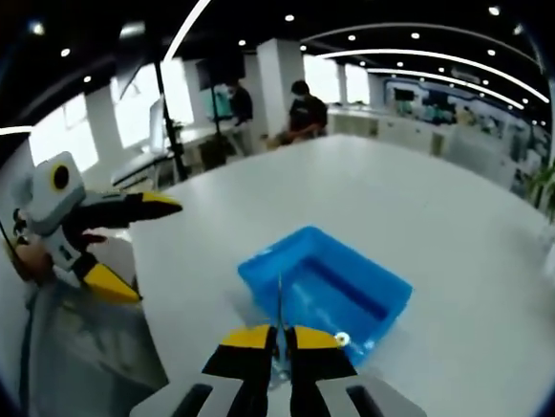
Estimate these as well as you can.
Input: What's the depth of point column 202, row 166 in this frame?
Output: Maybe 2.583 m.
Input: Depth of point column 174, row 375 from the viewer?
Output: Roughly 0.149 m from the viewpoint.
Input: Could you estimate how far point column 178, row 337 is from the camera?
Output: Point column 178, row 337 sits about 0.196 m away.
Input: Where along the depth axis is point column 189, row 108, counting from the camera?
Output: Roughly 3.356 m from the viewpoint.
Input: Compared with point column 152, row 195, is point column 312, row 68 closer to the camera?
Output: No.
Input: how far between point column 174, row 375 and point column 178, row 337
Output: Roughly 0.055 m.
